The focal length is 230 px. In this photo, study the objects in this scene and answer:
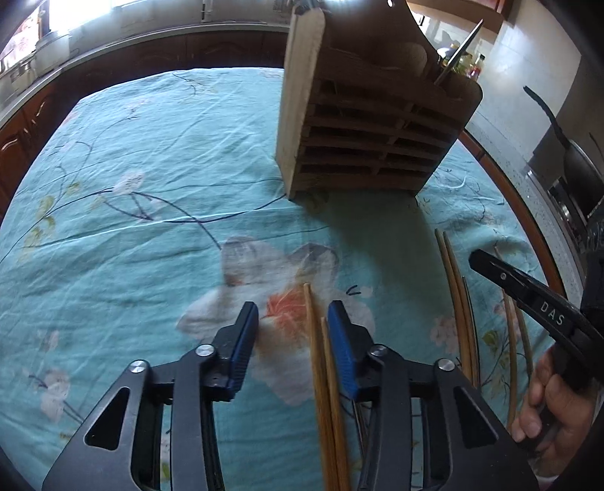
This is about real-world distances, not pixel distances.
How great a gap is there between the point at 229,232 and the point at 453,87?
0.21m

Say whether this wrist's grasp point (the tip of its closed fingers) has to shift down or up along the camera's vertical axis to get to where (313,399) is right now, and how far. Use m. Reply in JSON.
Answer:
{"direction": "down", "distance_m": 0.047}

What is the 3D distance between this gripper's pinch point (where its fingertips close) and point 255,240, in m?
0.05

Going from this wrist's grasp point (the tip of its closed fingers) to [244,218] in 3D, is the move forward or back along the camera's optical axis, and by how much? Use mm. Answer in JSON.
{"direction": "forward", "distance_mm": 29}

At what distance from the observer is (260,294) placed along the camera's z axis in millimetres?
134

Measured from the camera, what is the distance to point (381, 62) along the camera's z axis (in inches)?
4.30

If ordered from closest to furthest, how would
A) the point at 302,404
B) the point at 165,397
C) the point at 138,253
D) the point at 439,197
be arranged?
1. the point at 165,397
2. the point at 302,404
3. the point at 138,253
4. the point at 439,197

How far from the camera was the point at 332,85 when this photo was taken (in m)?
0.10

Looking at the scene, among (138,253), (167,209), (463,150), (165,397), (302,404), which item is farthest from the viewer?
(463,150)

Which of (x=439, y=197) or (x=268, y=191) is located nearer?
(x=268, y=191)

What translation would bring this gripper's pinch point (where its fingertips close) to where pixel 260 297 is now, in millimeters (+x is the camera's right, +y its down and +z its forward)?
(-17, -6, 2)

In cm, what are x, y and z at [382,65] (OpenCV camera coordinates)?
(5.1, -10.2, 9.3)

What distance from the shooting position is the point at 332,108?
116 millimetres

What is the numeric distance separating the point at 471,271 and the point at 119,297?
28.7 centimetres

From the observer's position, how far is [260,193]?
0.17 metres

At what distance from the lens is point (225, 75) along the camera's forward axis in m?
0.31

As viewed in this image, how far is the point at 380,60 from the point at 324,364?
195 millimetres

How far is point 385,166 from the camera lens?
0.544 ft

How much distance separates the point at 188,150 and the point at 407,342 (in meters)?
0.24

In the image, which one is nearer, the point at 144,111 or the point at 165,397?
the point at 165,397

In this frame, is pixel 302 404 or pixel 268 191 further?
pixel 268 191

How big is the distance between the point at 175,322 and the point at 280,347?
0.06 meters

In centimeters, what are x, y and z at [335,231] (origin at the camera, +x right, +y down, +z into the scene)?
(3.2, -1.2, 16.7)

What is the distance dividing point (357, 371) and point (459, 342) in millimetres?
128

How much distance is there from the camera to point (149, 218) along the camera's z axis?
0.479ft

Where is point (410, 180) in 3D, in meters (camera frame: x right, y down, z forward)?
(0.111, -0.062, 0.189)

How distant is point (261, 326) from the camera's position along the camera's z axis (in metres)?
0.12
